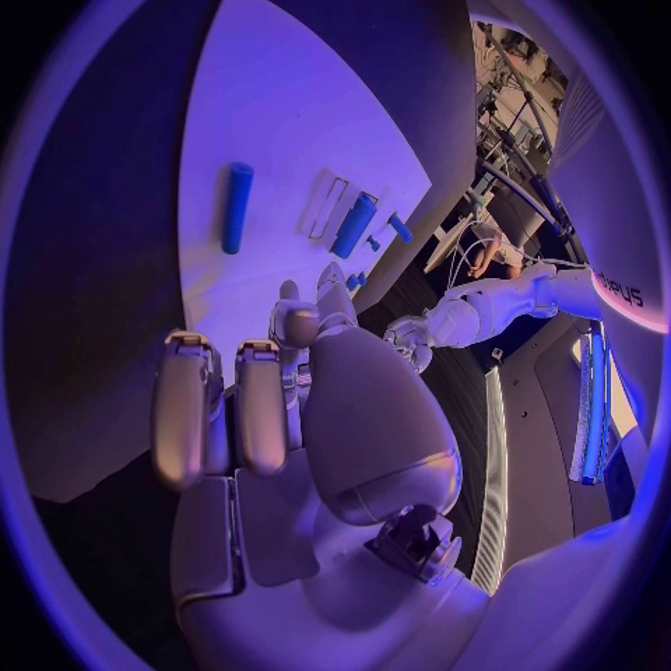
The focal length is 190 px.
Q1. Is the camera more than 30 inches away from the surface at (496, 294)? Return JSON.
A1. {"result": false}

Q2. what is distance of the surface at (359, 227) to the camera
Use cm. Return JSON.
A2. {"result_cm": 18.3}

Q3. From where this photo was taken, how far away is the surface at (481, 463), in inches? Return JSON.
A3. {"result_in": 54.5}

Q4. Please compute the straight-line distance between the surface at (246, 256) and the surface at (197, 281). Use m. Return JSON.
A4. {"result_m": 0.046}

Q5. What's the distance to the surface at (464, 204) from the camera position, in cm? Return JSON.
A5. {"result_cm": 122.4}

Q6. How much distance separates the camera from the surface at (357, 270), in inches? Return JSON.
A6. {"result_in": 13.6}

